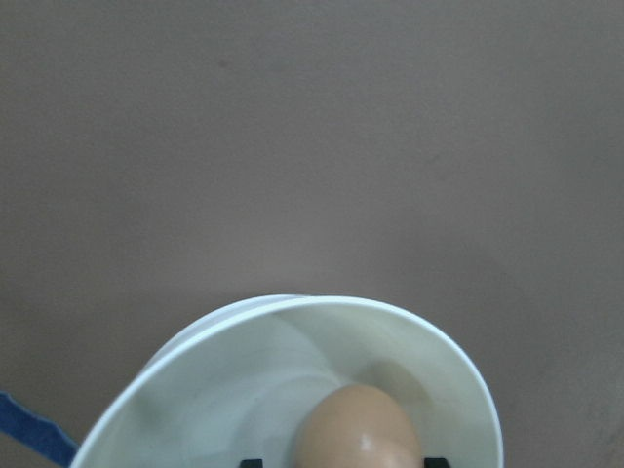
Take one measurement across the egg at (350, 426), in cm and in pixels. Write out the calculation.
True span ≈ 3.9 cm
Opposite edges: (300, 426), (411, 426)
Apparent span = 411 - 300 = 111 px
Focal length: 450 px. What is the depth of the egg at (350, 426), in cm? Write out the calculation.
Distance from the camera = focal length * true span / apparent span = 450 * 3.9 / 111 = 15.8 cm
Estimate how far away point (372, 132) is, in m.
0.161
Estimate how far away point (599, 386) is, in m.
0.216
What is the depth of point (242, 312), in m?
0.153
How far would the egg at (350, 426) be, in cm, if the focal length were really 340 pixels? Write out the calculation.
Distance from the camera = focal length * true span / apparent span = 340 * 3.9 / 111 = 11.9 cm
